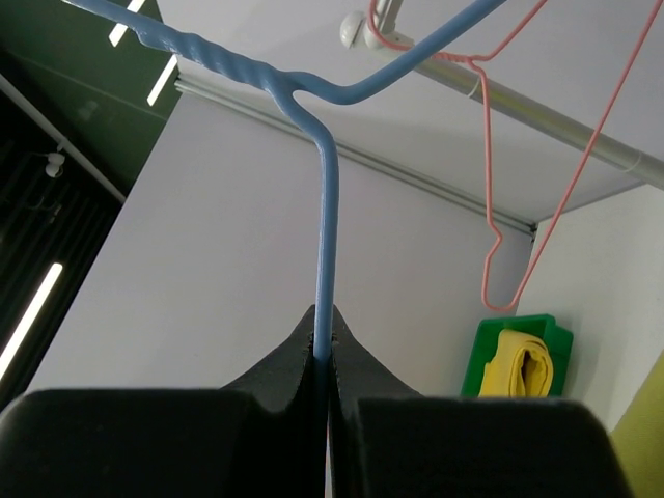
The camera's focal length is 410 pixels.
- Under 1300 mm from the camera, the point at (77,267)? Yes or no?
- No.
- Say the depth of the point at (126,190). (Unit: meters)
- 2.991 m.
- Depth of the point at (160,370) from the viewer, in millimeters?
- 867 mm.
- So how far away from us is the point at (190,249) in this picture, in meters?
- 0.922 m.
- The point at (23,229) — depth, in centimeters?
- 252.1 cm.
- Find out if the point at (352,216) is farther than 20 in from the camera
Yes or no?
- Yes.
